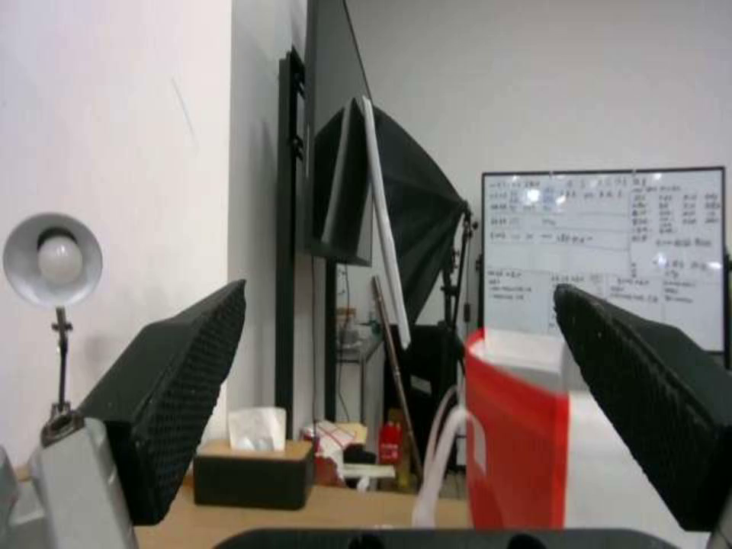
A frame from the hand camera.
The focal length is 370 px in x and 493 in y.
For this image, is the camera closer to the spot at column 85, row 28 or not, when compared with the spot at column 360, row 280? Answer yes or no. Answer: yes
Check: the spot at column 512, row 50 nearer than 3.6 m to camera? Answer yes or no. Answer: yes
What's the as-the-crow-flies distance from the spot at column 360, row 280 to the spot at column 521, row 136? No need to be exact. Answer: 1.3 m
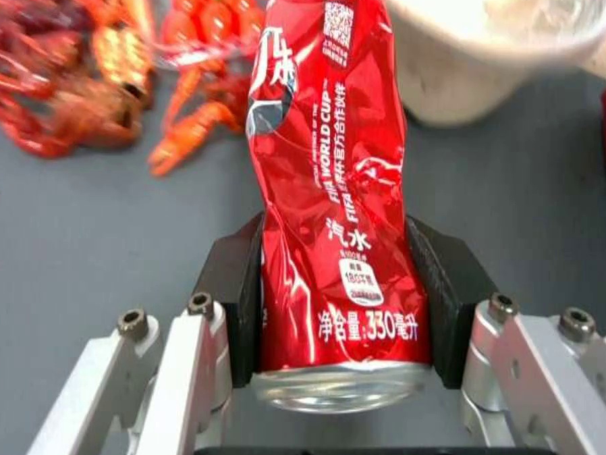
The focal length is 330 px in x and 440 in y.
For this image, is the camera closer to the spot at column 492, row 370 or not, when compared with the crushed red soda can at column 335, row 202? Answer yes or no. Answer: yes
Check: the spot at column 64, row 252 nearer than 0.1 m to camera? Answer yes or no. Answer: no
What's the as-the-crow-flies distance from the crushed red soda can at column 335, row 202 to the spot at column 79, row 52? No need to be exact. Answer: 0.2 m
